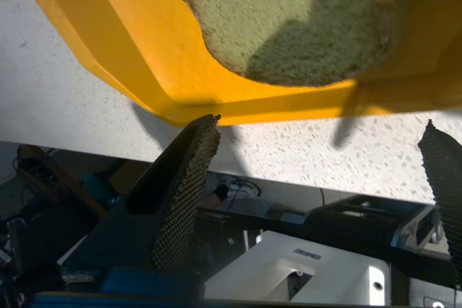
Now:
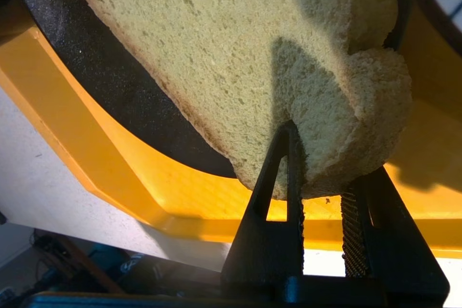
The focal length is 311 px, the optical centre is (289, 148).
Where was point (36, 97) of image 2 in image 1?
out of view
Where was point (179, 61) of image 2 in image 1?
out of view
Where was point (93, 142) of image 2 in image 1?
[93, 6]
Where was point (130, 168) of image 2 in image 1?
[135, 44]
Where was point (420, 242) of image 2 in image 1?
on the gripper
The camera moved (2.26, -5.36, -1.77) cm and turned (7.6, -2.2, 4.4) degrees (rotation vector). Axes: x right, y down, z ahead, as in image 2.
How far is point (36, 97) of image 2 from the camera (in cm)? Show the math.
In image 1: out of view, so can't triangulate
Depth ≈ 21.9 cm
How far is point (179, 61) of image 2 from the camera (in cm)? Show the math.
In image 1: out of view, so can't triangulate
Depth ≈ 12.6 cm
